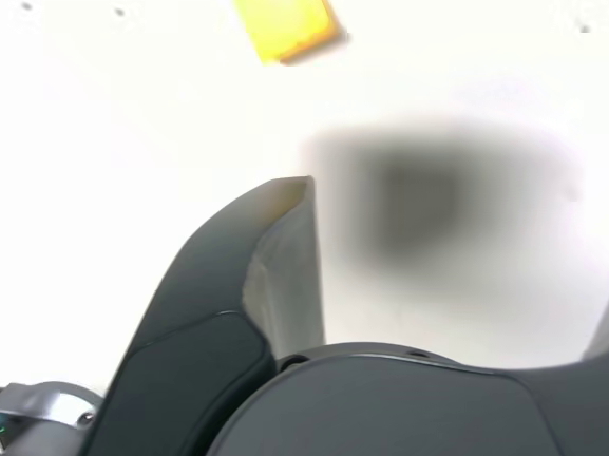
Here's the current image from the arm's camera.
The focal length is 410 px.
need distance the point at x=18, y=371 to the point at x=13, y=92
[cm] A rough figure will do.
about 27 cm

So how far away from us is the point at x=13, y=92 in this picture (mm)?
about 269 mm

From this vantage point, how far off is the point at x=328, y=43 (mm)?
about 231 mm

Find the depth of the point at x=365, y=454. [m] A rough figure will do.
about 0.05 m

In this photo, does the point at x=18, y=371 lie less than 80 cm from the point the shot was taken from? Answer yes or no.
yes

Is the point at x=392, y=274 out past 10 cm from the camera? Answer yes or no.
yes

